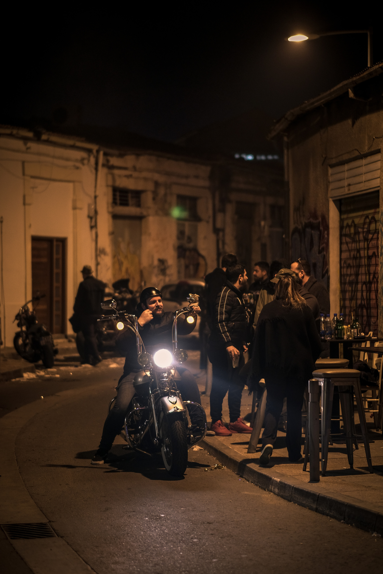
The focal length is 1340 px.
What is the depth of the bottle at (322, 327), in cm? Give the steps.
Edges: (322, 313), (322, 339)
Physical span ≈ 24.2 cm
Span in the image = 339 − 313 = 26 px
Distance from the camera = focal length × physical span / span in the image = 1340 × 24.2 / 26 = 1247.2 cm
